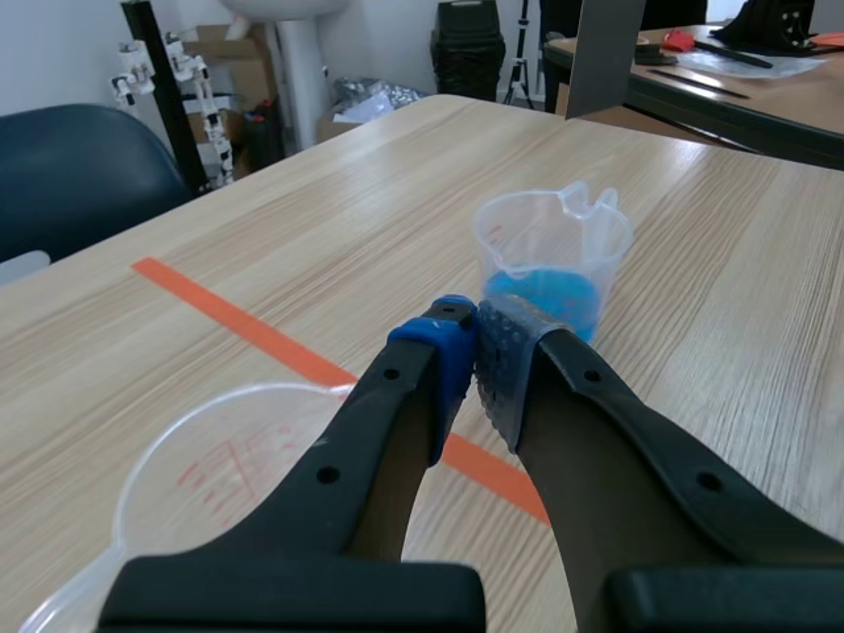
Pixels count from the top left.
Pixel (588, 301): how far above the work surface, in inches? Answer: 2
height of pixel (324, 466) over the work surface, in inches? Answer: 7
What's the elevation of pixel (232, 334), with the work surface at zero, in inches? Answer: 0
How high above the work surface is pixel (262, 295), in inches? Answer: 0
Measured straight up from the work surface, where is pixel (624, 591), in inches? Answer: 8
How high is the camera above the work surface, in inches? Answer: 10
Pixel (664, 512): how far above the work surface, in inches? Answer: 7
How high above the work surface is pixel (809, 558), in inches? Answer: 7
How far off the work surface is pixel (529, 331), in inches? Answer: 7
